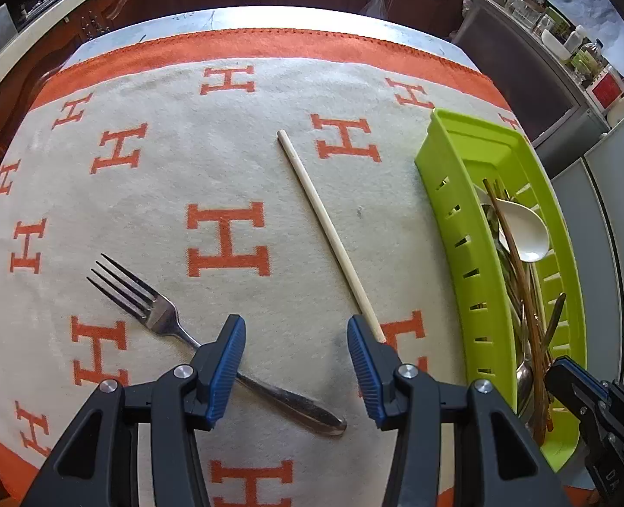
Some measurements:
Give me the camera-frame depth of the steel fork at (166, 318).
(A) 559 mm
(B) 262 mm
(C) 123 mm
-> C
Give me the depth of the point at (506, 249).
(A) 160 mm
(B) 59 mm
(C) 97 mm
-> A
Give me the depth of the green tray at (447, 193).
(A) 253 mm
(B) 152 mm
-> B
